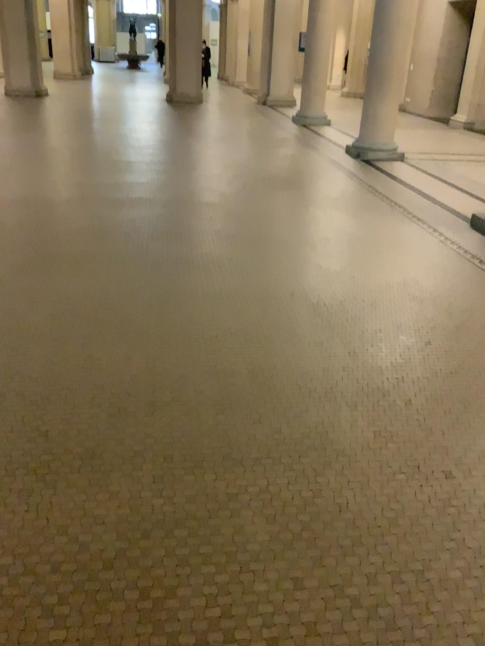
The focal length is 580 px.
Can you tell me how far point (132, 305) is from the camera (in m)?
3.70

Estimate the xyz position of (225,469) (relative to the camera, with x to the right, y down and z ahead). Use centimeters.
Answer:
(-7, 58, 230)

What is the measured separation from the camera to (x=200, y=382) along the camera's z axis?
114 inches

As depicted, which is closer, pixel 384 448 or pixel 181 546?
pixel 181 546

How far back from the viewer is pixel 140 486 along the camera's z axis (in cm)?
219

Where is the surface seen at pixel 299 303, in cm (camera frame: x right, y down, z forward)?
(38, -13, 388)

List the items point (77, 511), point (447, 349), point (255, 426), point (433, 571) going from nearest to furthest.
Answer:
point (433, 571), point (77, 511), point (255, 426), point (447, 349)

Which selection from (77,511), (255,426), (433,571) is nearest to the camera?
(433,571)

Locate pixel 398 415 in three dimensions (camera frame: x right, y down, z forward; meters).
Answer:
(0.72, 0.43, 2.71)

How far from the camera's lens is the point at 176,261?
4.45 metres

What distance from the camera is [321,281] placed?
14.0 ft

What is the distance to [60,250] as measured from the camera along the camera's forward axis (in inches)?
178

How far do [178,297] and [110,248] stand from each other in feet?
3.58

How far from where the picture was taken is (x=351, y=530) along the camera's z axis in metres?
2.04

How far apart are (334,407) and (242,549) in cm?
99

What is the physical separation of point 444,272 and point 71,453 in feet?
10.8

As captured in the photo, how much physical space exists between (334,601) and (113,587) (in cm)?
67

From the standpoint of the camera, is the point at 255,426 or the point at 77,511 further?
the point at 255,426

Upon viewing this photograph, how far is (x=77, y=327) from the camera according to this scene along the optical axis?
3.38 meters

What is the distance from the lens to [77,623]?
5.46 ft

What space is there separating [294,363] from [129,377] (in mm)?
870

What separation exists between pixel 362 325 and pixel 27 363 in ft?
6.41
